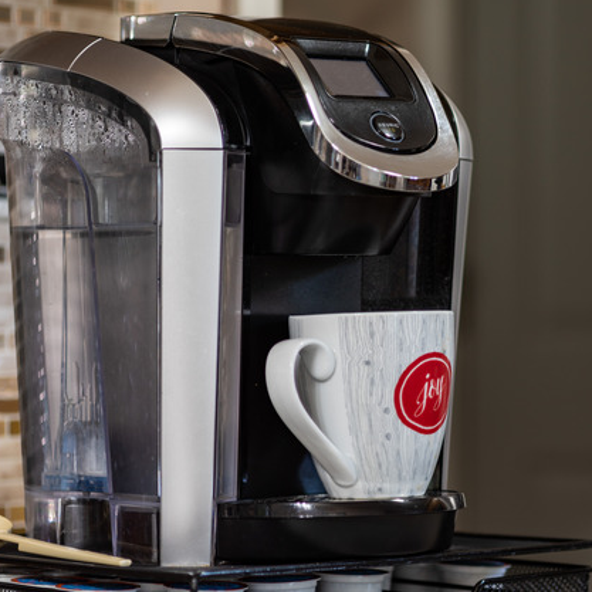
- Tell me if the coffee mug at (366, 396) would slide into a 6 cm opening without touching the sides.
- no
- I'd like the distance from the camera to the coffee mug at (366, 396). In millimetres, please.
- 1295 mm
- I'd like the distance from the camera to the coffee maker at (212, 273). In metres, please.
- 1.257 m
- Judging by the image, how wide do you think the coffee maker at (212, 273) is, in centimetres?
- 27.3 cm
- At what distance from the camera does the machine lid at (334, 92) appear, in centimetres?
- 128.0 cm
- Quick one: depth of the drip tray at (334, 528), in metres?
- 1.271 m
